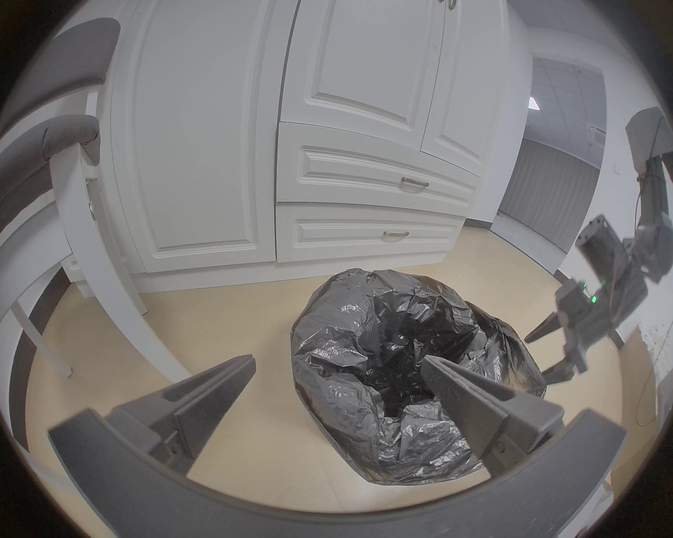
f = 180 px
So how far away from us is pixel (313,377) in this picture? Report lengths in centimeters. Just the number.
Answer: 12.6
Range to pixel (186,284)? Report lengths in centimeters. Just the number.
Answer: 45.4
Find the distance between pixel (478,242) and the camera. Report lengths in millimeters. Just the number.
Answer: 1282
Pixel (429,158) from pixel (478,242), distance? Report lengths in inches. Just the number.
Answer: 48.9
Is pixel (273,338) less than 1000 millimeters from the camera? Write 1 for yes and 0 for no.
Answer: 1
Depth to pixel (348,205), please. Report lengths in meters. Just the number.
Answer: 0.482
